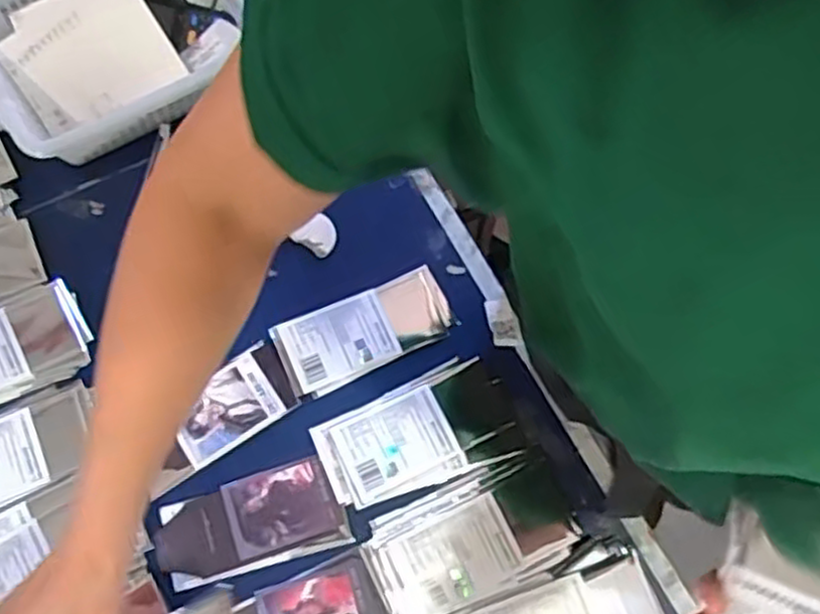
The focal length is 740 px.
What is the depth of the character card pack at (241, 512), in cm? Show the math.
Edge pixels: (154, 553), (335, 498)
Physical size ~ 16.3 cm
Size in the image = sqrt((335 - 154)**2 + (553 - 498)**2) = 189 px
Depth = focal length * physical size / size in the image = 740 * 16.3 / 189 = 63.8 cm
